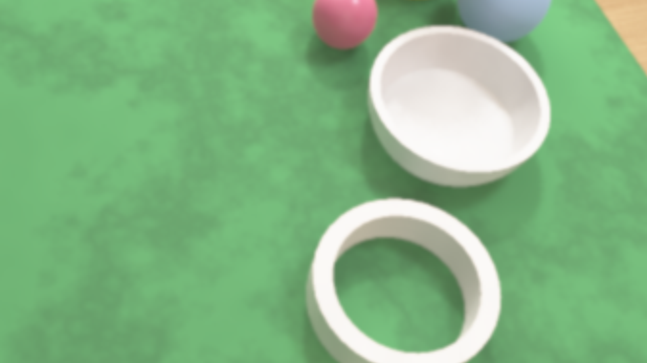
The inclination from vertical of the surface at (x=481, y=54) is 10°.
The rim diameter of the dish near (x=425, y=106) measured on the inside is 9cm.
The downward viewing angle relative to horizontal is 56°.
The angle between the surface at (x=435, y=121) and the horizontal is 0°.
